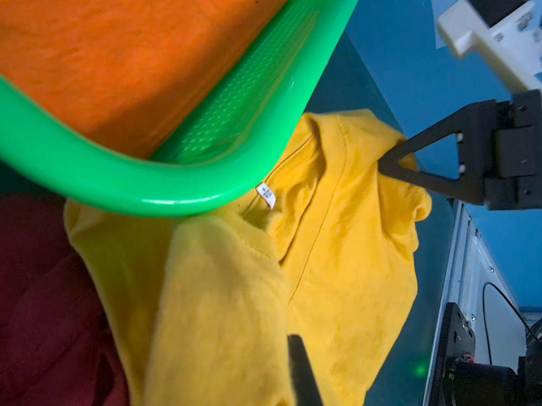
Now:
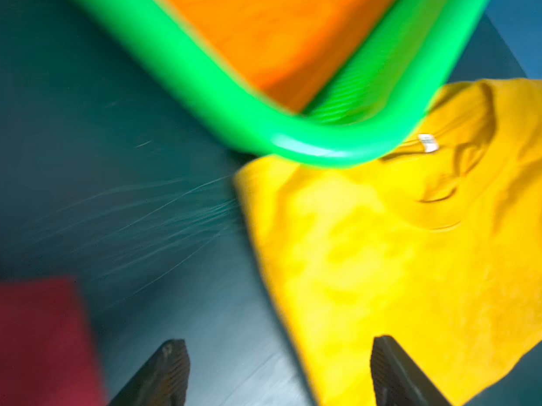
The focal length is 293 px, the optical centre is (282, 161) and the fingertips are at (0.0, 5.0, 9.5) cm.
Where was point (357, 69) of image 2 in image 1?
[232, 91]
